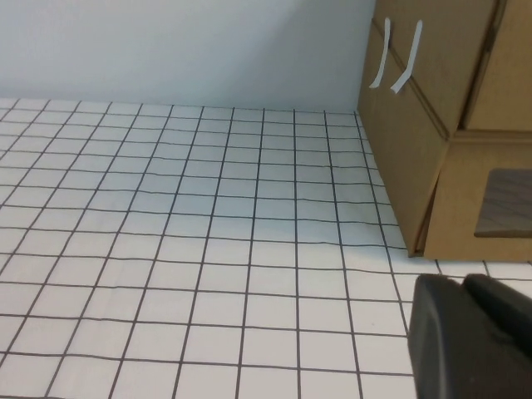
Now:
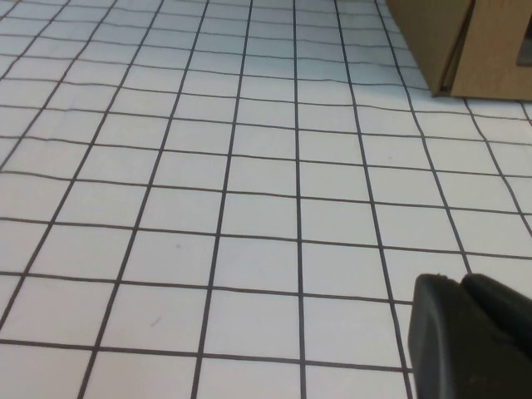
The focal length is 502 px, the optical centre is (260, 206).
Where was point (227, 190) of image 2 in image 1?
[242, 364]
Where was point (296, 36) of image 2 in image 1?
[296, 195]
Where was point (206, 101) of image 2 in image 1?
[224, 271]
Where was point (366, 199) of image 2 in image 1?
[354, 369]
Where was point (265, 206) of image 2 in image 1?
[272, 379]
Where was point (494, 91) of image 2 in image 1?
[459, 254]
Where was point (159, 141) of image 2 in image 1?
[187, 315]
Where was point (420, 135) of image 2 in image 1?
[397, 299]
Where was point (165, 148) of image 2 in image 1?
[192, 322]
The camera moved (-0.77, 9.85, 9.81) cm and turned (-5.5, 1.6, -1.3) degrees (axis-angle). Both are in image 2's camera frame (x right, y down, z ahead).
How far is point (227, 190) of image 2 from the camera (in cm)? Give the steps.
In image 1: (242, 364)
Lens distortion: small
Corrected for the turn = (242, 364) rotated by (5.5, -1.6, 1.3) degrees = (226, 312)
Disparity in y = 312 − 190 = 122 px
Pixels from centre = 312 − 206 = 106 px
Depth = (focal length × move down − pixels from centre × move ahead) / disparity = (502 × 9.85 − 106 × 9.81) / 122 = (4944.7 − 1039.86) / 122 = 3904.84 / 122 = 32.0 cm
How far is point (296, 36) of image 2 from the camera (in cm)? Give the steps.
In image 1: (296, 195)
Lens distortion: small
Corrected for the turn = (296, 195) rotated by (5.5, -1.6, 1.3) degrees = (283, 147)
Disparity in y = 147 − 36 = 111 px
Pixels from centre = 147 − 206 = -59 px
Depth = (focal length × move down − pixels from centre × move ahead) / disparity = (502 × 9.85 − (-59) × 9.81) / 111 = (4944.7 − (-578.79)) / 111 = 5523.49 / 111 = 49.8 cm
